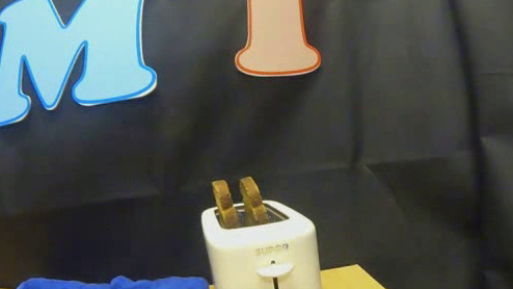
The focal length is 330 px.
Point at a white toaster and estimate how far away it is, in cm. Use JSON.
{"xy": [262, 253], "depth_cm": 33.0}
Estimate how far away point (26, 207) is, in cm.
43.0
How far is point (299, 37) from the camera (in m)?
0.552
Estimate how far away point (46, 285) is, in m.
0.416
